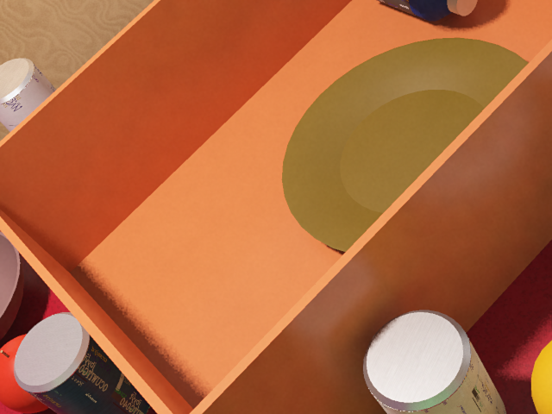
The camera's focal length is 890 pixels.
[request] how far away is the can at (428, 368) from the camera in this shot
Roughly is fine.
[reply] 0.58m.
[request] how far away is the point at (278, 396) from the camera in this shot
Roughly is fine.
[reply] 0.60m.
[request] how far away is the point at (120, 105) from the camera in this shot
Roughly is fine.
[reply] 0.89m.
[request] how far away is the point at (525, 130) from the camera in this shot
Roughly is fine.
[reply] 0.64m.
[request] how far away is the point at (228, 354) from the camera in this shot
Roughly is fine.
[reply] 0.79m.
